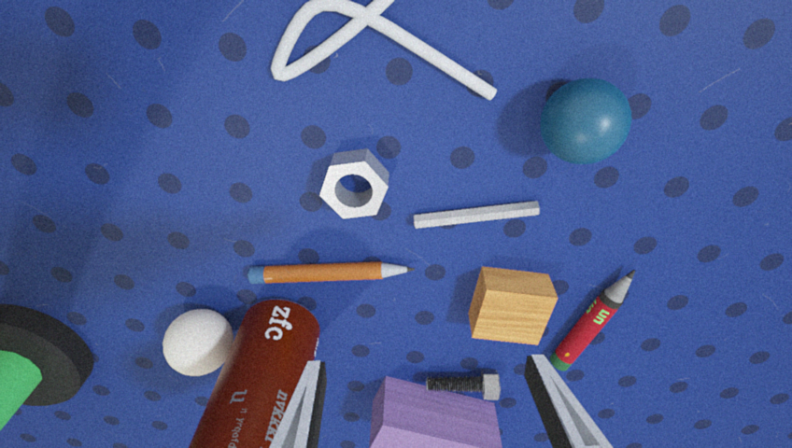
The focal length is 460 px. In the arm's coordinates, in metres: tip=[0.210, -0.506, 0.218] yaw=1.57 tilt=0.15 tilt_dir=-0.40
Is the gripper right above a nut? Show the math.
Nut: at (351, 199)
Going straight down, the gripper lands at: (417, 138)
Offset right in the picture ≈ -0.036 m
Offset up in the picture ≈ -0.033 m
Picture right, in the arm's axes = (cos(yaw), sin(yaw)) = (cos(1.57), sin(1.57)) = (0.001, 1.000)
Picture up, in the arm's axes = (-sin(yaw), cos(yaw)) = (-1.000, 0.001)
Move = offset right × picture right + offset up × picture up = -0.036 × (0.001, 1.000) + (-0.033) × (-1.000, 0.001) = (0.033, -0.036) m
New position = tip + move = (0.210, -0.506) + (0.033, -0.036) = (0.243, -0.542) m
Distance to move = √(0.033² + (-0.036)²) = 0.049 m
Lined up (within 0.02 m)? 0.049 ≥ 0.02, so no
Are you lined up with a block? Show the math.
Block: at (511, 305)
Going straight down, the gripper lands at: (417, 138)
Offset right in the picture ≈ 0.059 m
Offset up in the picture ≈ -0.098 m
Picture right, in the arm's axes = (cos(yaw), sin(yaw)) = (cos(1.57), sin(1.57)) = (0.001, 1.000)
Picture up, in the arm's axes = (-sin(yaw), cos(yaw)) = (-1.000, 0.001)
Move = offset right × picture right + offset up × picture up = 0.059 × (0.001, 1.000) + (-0.098) × (-1.000, 0.001) = (0.098, 0.059) m
New position = tip + move = (0.210, -0.506) + (0.098, 0.059) = (0.308, -0.447) m
Distance to move = √(0.098² + 0.059²) = 0.114 m
Lined up (within 0.02 m)? 0.114 ≥ 0.02, so no
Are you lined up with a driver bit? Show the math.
Driver bit: at (476, 214)
Going straight down, the gripper lands at: (417, 138)
Offset right in the picture ≈ 0.035 m
Offset up in the picture ≈ -0.042 m
Picture right, in the arm's axes = (cos(yaw), sin(yaw)) = (cos(1.57), sin(1.57)) = (0.001, 1.000)
Picture up, in the arm's axes = (-sin(yaw), cos(yaw)) = (-1.000, 0.001)
Move = offset right × picture right + offset up × picture up = 0.035 × (0.001, 1.000) + (-0.042) × (-1.000, 0.001) = (0.042, 0.035) m
New position = tip + move = (0.210, -0.506) + (0.042, 0.035) = (0.252, -0.471) m
Distance to move = √(0.042² + 0.035²) = 0.055 m
Lined up (within 0.02 m)? 0.055 ≥ 0.02, so no
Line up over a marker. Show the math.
Marker: at (590, 323)
Going straight down, the gripper lands at: (417, 138)
Offset right in the picture ≈ 0.116 m
Offset up in the picture ≈ -0.122 m
Picture right, in the arm's axes = (cos(yaw), sin(yaw)) = (cos(1.57), sin(1.57)) = (0.001, 1.000)
Picture up, in the arm's axes = (-sin(yaw), cos(yaw)) = (-1.000, 0.001)
Move = offset right × picture right + offset up × picture up = 0.116 × (0.001, 1.000) + (-0.122) × (-1.000, 0.001) = (0.122, 0.116) m
New position = tip + move = (0.210, -0.506) + (0.122, 0.116) = (0.332, -0.390) m
Distance to move = √(0.122² + 0.116²) = 0.168 m
Lined up to begin with (within 0.02 m)? 0.168 ≥ 0.02, so no
